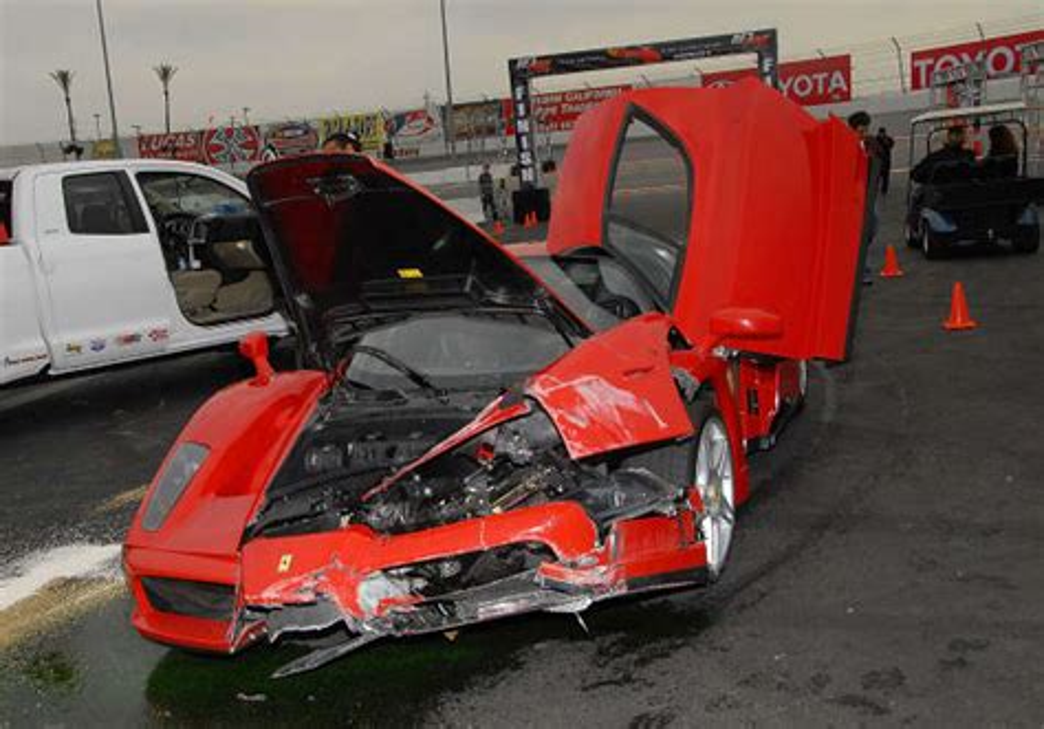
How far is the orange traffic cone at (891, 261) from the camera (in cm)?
1219.9
